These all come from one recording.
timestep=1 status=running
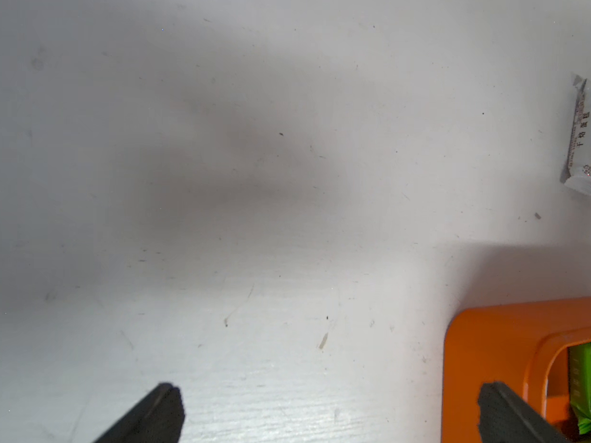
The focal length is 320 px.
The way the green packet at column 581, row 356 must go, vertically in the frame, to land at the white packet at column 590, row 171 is up.
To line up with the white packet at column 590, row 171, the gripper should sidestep right.
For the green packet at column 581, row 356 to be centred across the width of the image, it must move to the left.
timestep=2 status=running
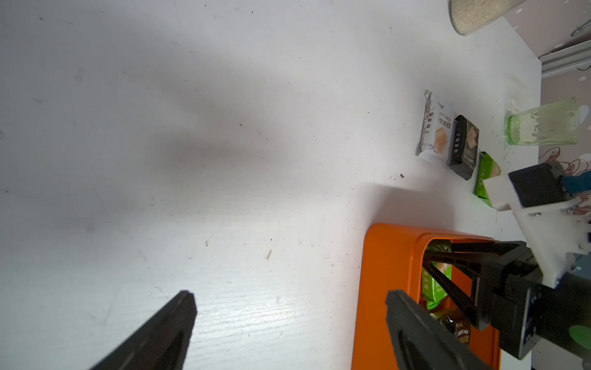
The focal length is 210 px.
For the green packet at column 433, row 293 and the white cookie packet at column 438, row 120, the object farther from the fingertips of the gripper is the white cookie packet.
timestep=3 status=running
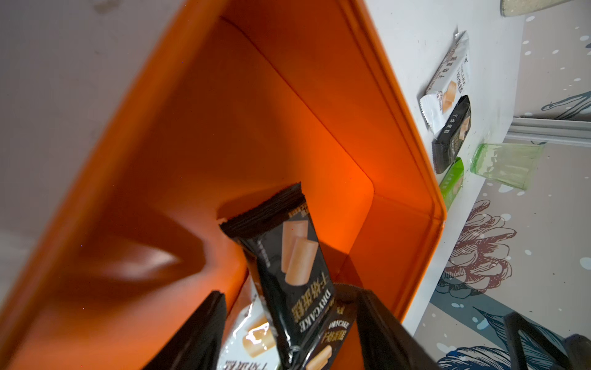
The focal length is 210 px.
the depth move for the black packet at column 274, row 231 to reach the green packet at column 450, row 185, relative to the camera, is farther
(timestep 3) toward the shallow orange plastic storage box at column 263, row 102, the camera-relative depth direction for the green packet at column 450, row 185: closer
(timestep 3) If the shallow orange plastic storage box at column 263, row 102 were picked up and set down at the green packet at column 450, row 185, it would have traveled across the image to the right.
